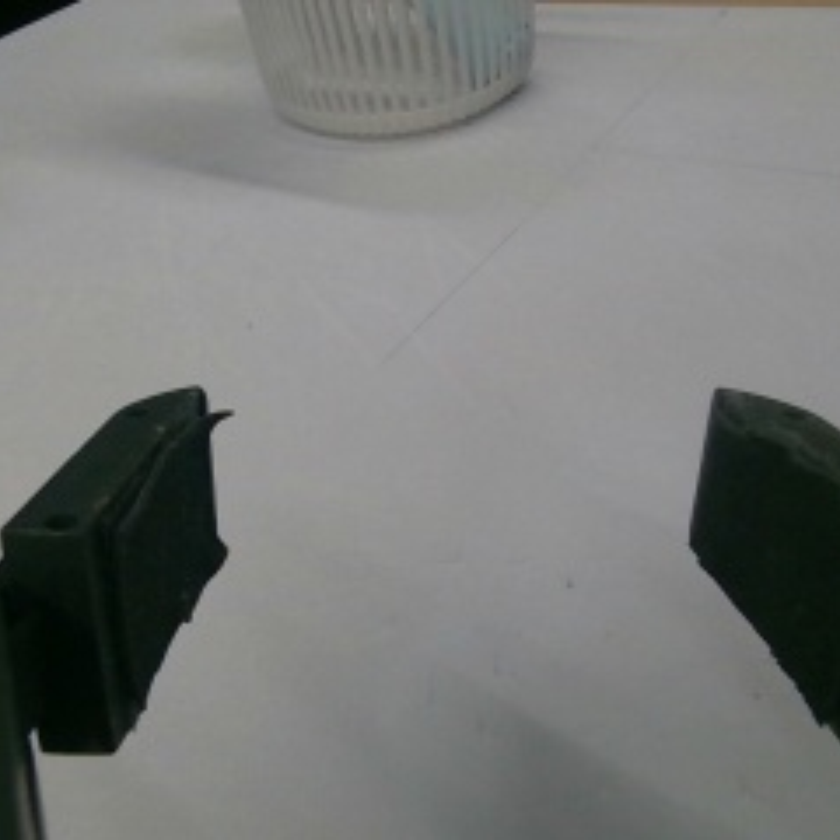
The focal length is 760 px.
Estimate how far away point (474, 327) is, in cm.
21.4
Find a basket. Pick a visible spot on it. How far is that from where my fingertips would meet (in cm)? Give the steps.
Where the fingertips would meet: at (454, 464), depth ≈ 11.2 cm
Basket: at (383, 68), depth ≈ 29.0 cm
Forward = object depth − fingertip depth = 29.0 − 11.2 = 17.8 cm
Right of the fingertips ≈ -1.3 cm
Down from the fingertips ≈ -14.1 cm
Straight-line distance = √(forward² + right² + down²) = √(17.8² + (-1.3)² + (-14.1)²) = 22.7 cm
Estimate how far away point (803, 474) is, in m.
0.08
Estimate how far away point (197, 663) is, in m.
0.15
